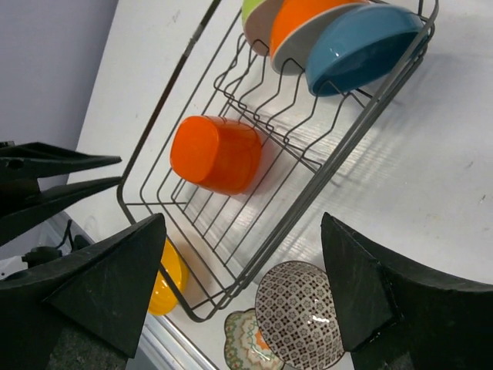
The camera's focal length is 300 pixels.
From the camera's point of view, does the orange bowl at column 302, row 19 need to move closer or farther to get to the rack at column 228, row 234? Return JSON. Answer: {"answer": "farther"}
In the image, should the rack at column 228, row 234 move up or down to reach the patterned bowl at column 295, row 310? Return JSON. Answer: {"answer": "down"}
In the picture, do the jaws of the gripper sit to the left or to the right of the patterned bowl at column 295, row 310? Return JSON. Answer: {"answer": "left"}
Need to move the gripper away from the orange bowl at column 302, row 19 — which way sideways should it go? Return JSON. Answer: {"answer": "left"}
